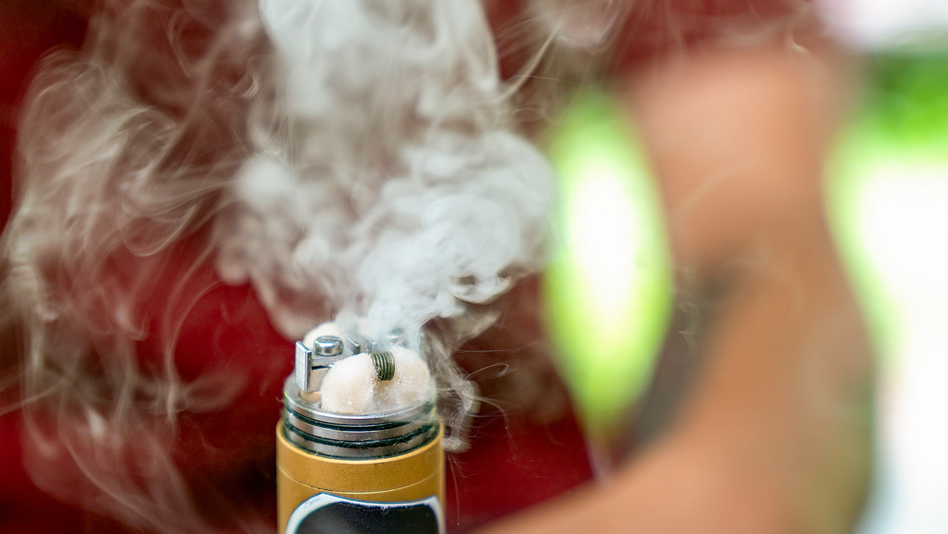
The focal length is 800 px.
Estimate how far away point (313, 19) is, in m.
0.16
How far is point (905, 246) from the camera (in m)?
0.14
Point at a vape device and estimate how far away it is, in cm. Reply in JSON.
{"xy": [355, 456], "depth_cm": 11.8}
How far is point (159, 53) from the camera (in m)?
0.17
